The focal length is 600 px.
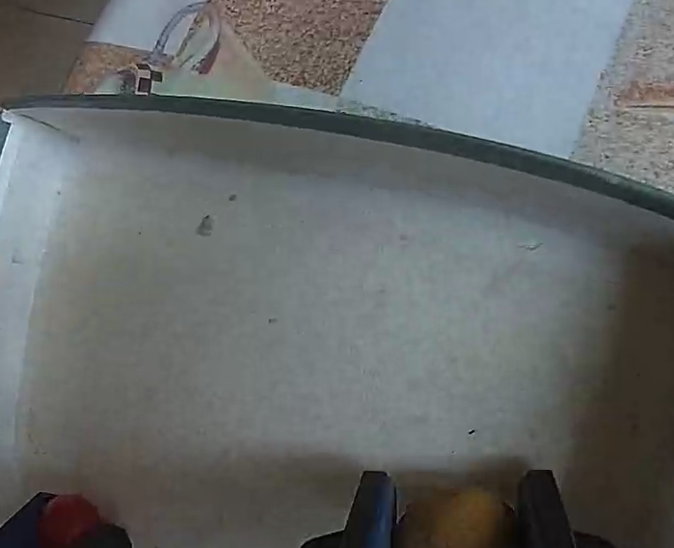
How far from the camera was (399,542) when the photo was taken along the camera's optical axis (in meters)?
0.11

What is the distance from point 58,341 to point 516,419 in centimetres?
14.5

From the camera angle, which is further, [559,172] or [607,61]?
[607,61]

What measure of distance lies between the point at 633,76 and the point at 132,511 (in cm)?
17.7

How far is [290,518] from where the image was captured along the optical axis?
0.448ft

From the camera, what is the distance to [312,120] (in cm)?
11.5

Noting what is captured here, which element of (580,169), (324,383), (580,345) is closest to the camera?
(580,169)

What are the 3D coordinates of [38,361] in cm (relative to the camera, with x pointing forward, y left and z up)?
(18.5, 10.4, -2.6)

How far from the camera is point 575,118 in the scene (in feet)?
0.41

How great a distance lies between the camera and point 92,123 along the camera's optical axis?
0.16 meters

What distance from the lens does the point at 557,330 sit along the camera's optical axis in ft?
0.39

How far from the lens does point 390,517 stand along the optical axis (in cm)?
11.0

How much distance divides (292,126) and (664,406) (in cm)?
9.6

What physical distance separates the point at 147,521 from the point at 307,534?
0.05 meters

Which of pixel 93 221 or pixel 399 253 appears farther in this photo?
pixel 93 221

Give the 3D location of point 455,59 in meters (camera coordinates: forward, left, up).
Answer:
(0.141, -0.028, 0.054)

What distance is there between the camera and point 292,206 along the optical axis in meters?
0.15

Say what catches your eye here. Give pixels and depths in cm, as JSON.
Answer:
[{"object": "tomato", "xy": [68, 520], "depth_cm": 14.8}, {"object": "round yellow-brown fruit", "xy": [456, 544], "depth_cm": 10.2}, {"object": "checkered tablecloth", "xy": [517, 2], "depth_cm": 13.6}]
